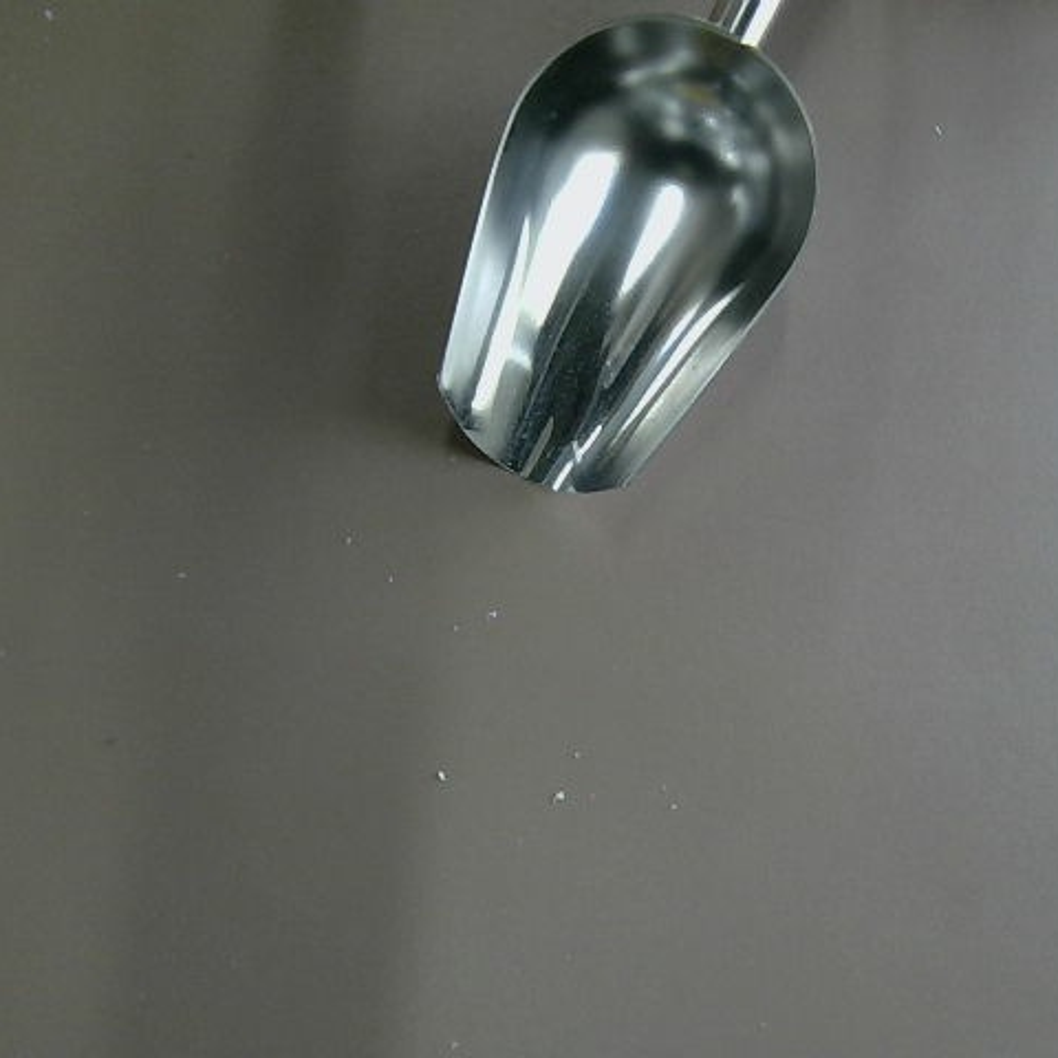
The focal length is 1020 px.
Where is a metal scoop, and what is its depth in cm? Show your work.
Position in the image: (649, 199)
Endpoints: (490, 189), (782, 281)
Size in the image = sqrt((782 - 490)^2 + (281 - 189)^2) = 306 px
Real size ≈ 9.7 cm
Depth = focal length * real size / size in the image = 1020 * 9.7 / 306 = 32.3 cm
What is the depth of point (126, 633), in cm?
33.2
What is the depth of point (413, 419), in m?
0.342
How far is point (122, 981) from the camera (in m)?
0.329
